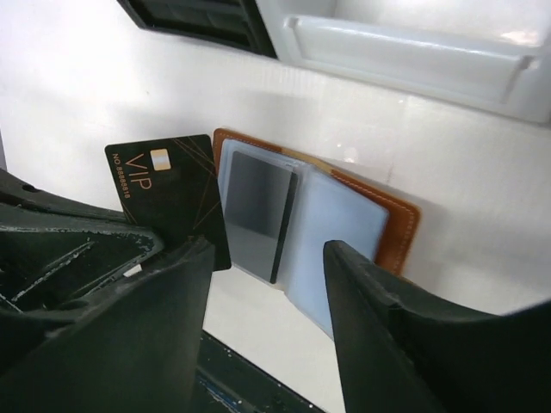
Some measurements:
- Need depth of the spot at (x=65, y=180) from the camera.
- Roughly 41.8 centimetres from the viewpoint.
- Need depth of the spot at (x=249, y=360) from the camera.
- Roughly 29.7 centimetres from the viewpoint.
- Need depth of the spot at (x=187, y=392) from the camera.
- Roughly 11.3 centimetres from the viewpoint.
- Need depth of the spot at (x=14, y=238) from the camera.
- Roughly 17.4 centimetres from the viewpoint.
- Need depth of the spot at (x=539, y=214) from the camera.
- Roughly 15.4 centimetres from the viewpoint.
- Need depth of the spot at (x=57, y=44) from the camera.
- Roughly 35.7 centimetres from the viewpoint.
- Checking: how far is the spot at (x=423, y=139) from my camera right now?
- I'd say 17.5 centimetres.
